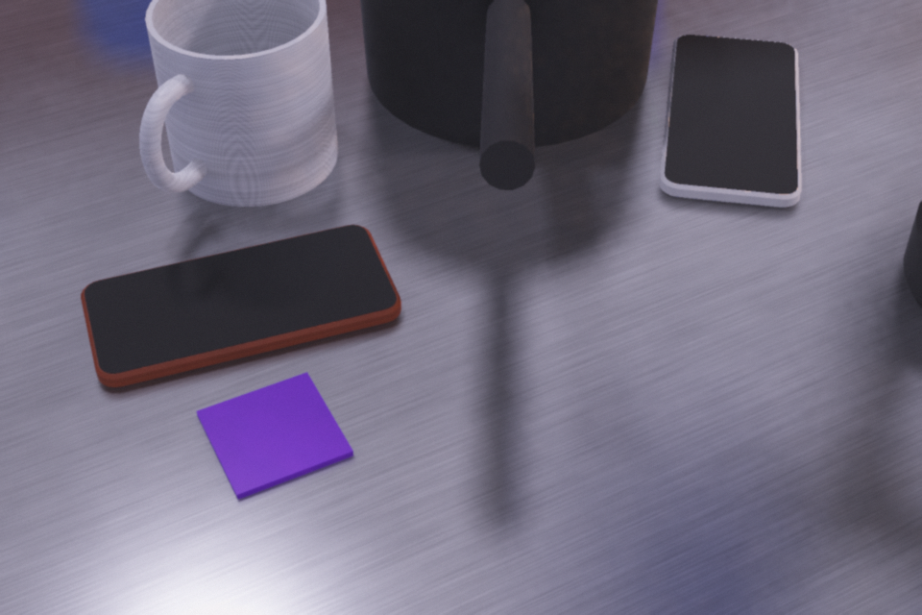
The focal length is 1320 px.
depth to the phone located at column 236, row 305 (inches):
24.3
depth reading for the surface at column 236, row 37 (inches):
28.0
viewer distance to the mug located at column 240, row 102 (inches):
25.2
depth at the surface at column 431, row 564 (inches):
20.5
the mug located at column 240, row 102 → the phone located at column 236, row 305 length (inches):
4.0
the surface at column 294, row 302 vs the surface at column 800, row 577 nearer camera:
surface at column 800, row 577
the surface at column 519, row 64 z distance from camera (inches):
22.8
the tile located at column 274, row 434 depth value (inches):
22.3
